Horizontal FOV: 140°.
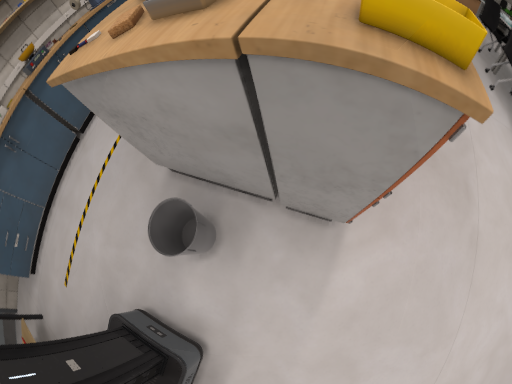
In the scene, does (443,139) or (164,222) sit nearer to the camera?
(443,139)

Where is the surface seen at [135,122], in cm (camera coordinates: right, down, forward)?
(-41.0, -23.6, 60.4)

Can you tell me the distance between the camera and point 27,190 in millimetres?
1036

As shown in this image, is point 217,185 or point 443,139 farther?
point 217,185

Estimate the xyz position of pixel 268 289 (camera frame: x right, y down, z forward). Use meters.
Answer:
(0.057, 0.448, 0.891)

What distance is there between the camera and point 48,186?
1.258 metres

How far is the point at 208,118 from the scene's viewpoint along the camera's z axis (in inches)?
17.67

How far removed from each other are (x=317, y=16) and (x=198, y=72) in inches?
8.28

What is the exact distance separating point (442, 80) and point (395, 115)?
0.093 meters

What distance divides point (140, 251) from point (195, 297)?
430 mm

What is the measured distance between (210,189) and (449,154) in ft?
4.947

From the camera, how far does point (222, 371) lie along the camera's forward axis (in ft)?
2.542

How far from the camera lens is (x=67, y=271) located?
1103mm

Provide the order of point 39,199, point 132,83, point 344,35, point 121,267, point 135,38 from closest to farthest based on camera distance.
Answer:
point 344,35
point 135,38
point 132,83
point 121,267
point 39,199

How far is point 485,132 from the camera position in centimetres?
89.0

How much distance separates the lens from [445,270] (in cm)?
73.3

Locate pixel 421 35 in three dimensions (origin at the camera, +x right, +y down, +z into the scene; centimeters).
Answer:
(19.9, -18.8, 14.4)

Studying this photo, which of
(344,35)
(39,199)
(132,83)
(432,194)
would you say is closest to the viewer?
(344,35)

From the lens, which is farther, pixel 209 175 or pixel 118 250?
pixel 118 250

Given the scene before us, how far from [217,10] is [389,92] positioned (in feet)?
0.931

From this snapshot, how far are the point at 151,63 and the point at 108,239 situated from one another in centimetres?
125.5

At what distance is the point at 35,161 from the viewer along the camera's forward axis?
1.072 metres

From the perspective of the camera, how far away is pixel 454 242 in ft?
2.505
